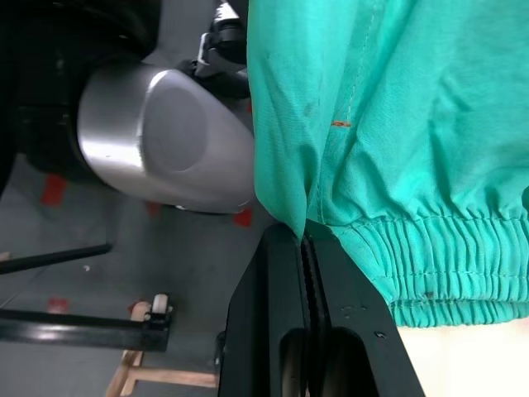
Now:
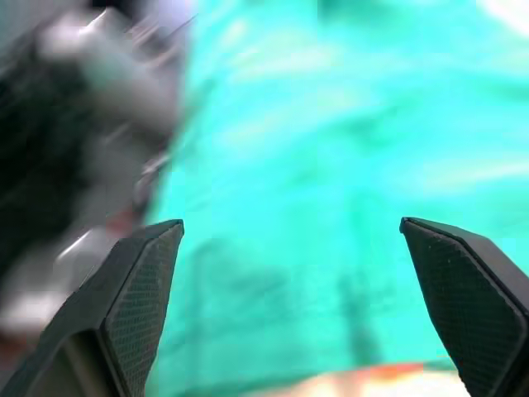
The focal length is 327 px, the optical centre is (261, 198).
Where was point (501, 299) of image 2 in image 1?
on the gripper
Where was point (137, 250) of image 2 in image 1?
on the gripper
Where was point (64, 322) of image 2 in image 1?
on the gripper
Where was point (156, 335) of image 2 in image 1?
on the gripper
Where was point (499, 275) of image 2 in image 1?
on the gripper
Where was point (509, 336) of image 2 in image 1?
on the gripper
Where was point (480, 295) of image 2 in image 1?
on the gripper
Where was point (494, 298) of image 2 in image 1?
on the gripper
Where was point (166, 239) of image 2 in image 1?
on the gripper
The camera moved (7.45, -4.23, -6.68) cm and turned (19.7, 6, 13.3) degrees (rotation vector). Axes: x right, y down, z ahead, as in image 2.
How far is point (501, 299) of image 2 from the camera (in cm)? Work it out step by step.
Same point in image 1: it moves with the camera, so can't triangulate
Depth by eye ≈ 6.1 cm
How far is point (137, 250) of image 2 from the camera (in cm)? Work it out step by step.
Same point in image 1: it moves with the camera, so can't triangulate
Depth by eye ≈ 7.4 cm
